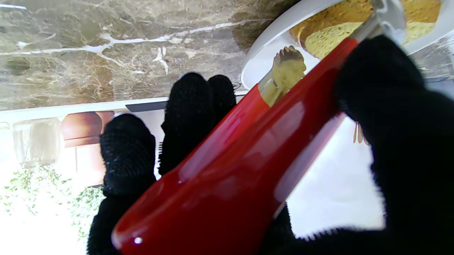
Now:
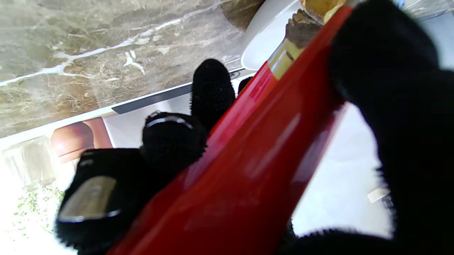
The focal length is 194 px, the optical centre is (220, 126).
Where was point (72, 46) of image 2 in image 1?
[118, 30]
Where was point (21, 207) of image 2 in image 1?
[13, 182]
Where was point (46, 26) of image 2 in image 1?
[106, 6]
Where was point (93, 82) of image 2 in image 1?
[121, 71]
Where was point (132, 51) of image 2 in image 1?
[164, 47]
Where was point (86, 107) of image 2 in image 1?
[105, 95]
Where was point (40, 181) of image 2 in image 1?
[40, 160]
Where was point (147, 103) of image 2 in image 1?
[159, 107]
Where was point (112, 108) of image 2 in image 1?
[126, 105]
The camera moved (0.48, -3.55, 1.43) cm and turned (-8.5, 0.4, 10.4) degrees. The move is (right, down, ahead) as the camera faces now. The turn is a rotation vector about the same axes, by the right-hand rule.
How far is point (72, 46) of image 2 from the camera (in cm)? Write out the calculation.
Same point in image 1: (118, 30)
Lens distortion: small
Corrected for the turn = (118, 30) rotated by (8.5, -0.4, -10.4) degrees = (88, 14)
Disparity in y = 14 − 46 = -32 px
Pixels from centre = 14 − 126 = -112 px
Depth = (focal length × move down − pixels from centre × move ahead) ÷ disparity = (194 × (-3.55) − (-112) × 1.43) ÷ (-32) = (-688.7 − (-160.16)) ÷ (-32) = -528.54 ÷ (-32) = 16.5 cm
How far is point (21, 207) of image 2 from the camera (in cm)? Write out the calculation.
Same point in image 1: (13, 182)
Lens distortion: too large to triangulate
Depth ≈ 38.8 cm
